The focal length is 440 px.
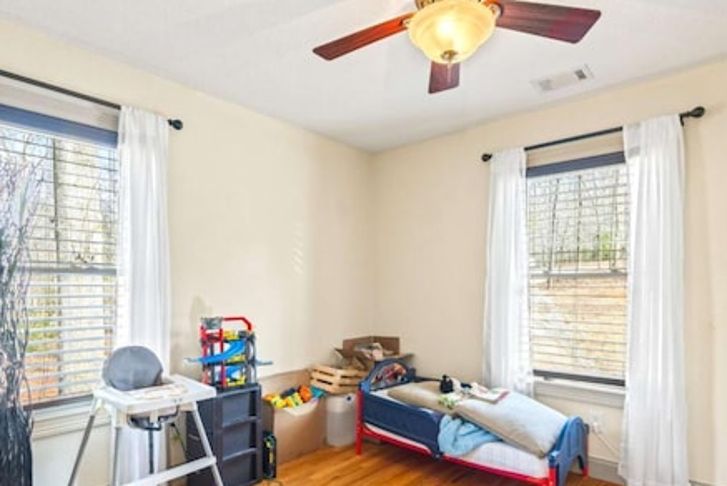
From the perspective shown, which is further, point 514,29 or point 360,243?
point 360,243

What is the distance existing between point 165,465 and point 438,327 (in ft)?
7.37

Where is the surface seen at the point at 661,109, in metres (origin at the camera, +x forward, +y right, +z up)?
(2.77, 1.81, 0.81)

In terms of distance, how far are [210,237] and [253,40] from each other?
1272 mm

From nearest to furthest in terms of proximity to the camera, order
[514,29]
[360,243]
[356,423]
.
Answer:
[514,29] → [356,423] → [360,243]

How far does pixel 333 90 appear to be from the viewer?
2959 millimetres

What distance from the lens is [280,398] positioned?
124 inches

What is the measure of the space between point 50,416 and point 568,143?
355cm

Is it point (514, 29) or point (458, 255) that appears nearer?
point (514, 29)

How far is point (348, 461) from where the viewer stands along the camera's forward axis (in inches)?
121

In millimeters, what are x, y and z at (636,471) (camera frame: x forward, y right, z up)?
(2555, 1621, -1366)

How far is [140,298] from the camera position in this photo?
2501 millimetres

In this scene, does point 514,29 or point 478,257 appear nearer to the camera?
point 514,29

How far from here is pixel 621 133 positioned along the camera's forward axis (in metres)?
2.91

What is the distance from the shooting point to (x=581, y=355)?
9.74 feet

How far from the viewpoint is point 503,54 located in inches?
98.5

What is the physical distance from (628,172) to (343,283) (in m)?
2.29

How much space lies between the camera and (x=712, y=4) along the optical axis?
207 cm

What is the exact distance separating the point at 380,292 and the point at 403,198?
35.1 inches

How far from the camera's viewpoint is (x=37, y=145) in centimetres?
232

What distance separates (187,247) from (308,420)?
154 cm

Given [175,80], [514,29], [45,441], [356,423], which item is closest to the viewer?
[514,29]

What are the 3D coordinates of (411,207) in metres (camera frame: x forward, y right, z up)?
(3.96, 0.43, 0.31)
